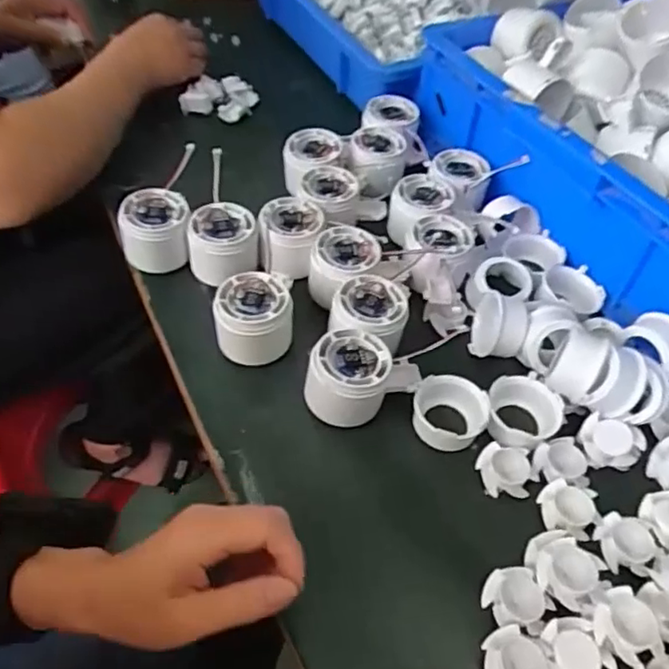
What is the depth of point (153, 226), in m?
0.508
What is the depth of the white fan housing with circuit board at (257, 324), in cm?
48.1
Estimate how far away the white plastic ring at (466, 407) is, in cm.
45.8
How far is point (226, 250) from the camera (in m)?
0.504
